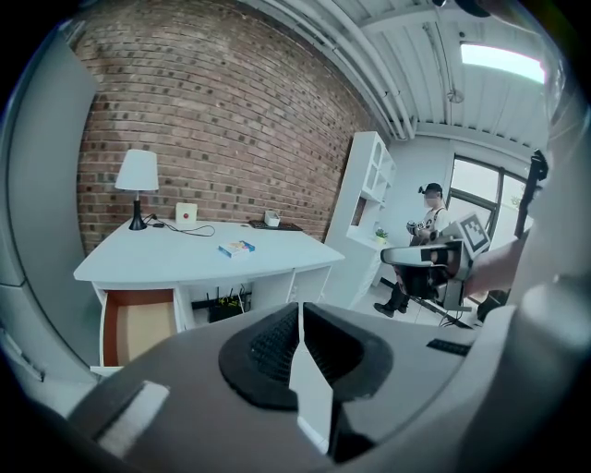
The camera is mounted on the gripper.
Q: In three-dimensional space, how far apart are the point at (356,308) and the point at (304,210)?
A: 125.1 cm
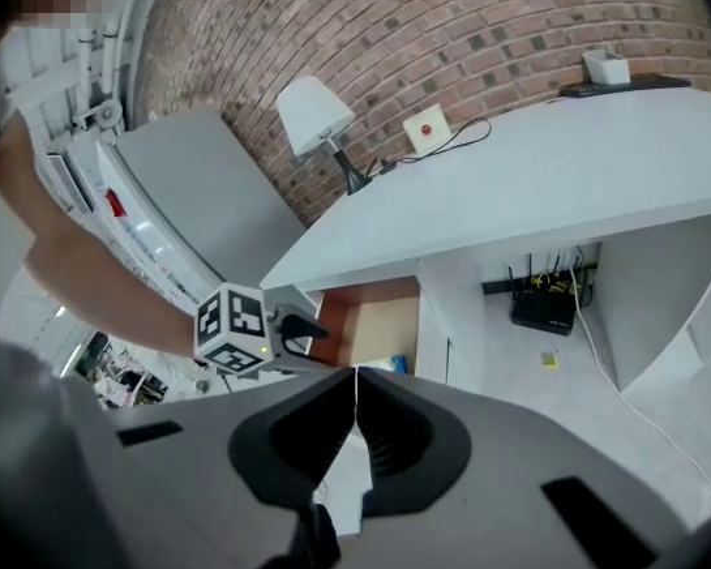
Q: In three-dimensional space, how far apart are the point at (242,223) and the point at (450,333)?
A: 85.0 cm
